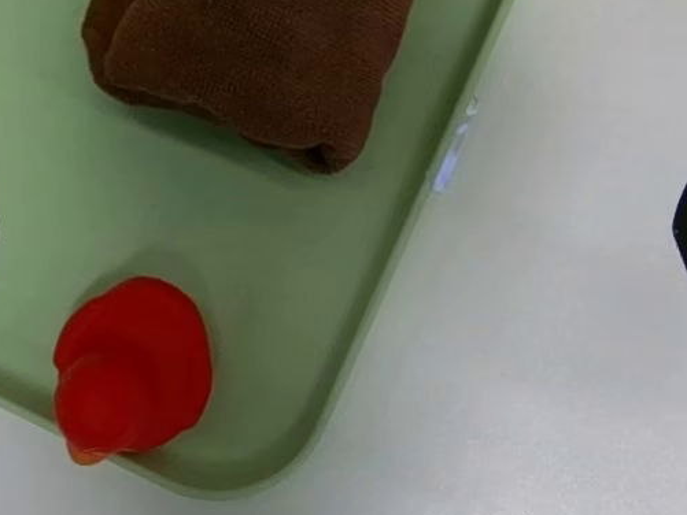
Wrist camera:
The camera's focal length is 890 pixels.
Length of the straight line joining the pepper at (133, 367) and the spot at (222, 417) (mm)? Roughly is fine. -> Just about 40 mm.
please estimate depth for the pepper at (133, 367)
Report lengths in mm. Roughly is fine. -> I'd estimate 237 mm.
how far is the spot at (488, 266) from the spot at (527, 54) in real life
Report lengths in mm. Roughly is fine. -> They're about 64 mm apart.
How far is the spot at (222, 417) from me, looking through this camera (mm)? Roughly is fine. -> 266 mm from the camera.
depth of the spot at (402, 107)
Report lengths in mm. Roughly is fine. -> That's 268 mm.
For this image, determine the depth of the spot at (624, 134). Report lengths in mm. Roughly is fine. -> The camera is 268 mm from the spot at (624, 134).
